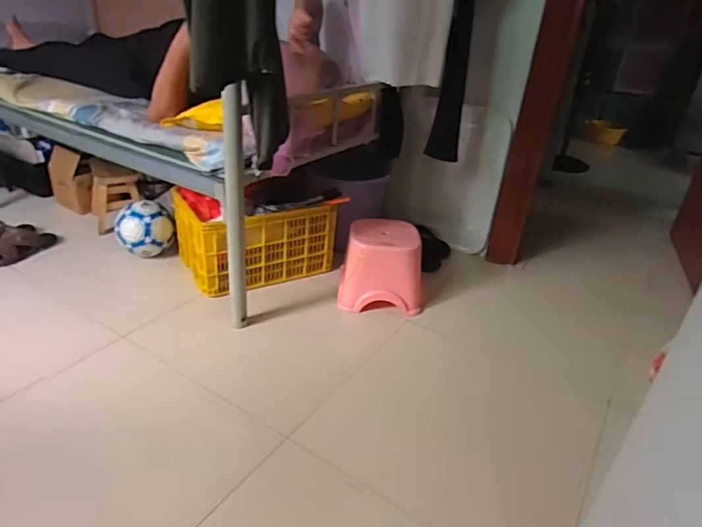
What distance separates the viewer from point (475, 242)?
1.890 meters

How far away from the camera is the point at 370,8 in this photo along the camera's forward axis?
5.171 feet

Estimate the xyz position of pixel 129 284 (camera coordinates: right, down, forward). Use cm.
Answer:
(-82.2, 7.9, 183.7)

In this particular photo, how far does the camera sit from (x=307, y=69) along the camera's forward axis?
4.762 feet

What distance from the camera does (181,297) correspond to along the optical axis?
1.786 m

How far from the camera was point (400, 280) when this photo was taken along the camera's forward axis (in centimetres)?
150.1

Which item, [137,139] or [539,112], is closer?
[137,139]

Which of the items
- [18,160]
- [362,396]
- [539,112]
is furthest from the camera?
[18,160]

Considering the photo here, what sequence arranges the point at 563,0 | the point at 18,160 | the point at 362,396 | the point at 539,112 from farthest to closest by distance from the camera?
the point at 18,160 → the point at 539,112 → the point at 563,0 → the point at 362,396

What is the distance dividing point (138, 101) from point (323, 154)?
2.363 feet

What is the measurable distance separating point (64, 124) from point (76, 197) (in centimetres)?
43.9

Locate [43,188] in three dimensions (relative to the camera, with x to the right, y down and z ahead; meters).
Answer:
(-1.328, -0.323, 2.142)

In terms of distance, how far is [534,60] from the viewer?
5.152 feet

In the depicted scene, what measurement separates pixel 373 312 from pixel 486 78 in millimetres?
887

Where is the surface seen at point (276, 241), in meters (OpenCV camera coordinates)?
(-0.244, -0.072, 1.614)

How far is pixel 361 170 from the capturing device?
6.215 feet

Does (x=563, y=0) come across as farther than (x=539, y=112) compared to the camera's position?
No

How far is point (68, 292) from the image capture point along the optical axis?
1846mm

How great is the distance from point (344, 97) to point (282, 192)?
442 millimetres

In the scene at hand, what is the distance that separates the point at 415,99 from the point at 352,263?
707mm

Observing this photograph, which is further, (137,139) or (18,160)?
(18,160)

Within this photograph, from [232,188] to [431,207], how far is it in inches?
36.82

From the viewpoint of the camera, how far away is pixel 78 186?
76.89 inches
